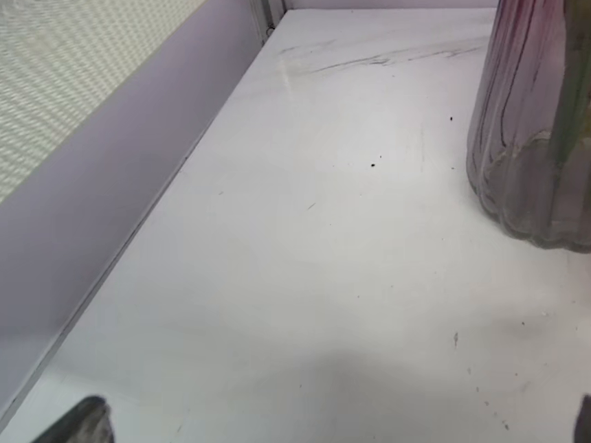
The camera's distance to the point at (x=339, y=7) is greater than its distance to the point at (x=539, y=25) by 13.0 inches.
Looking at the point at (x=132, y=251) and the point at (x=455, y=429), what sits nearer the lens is the point at (x=455, y=429).
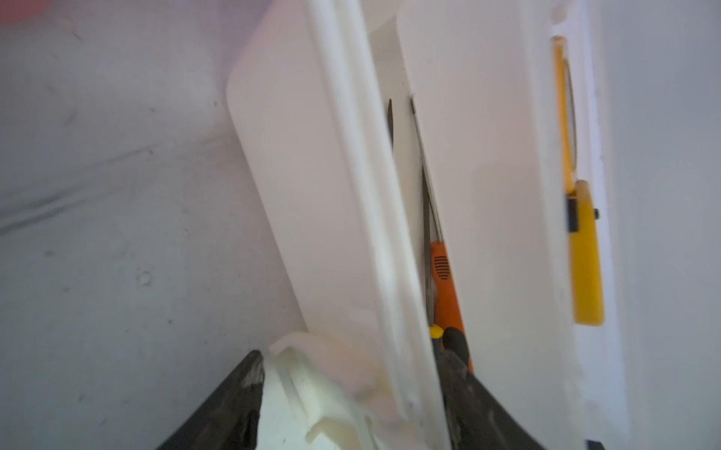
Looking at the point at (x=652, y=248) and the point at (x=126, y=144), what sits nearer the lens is the point at (x=126, y=144).
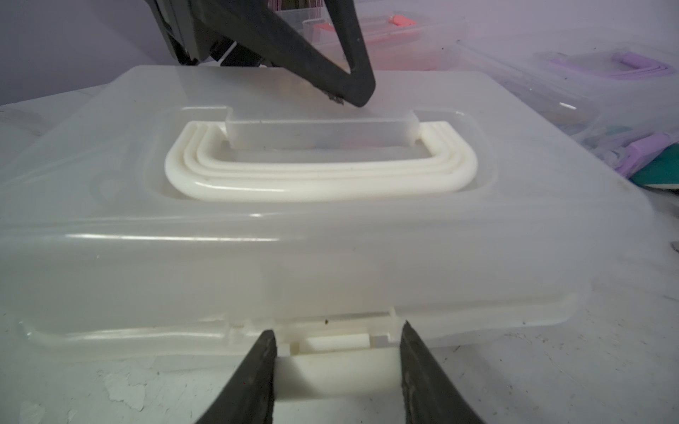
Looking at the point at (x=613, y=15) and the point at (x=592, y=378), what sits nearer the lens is the point at (x=592, y=378).
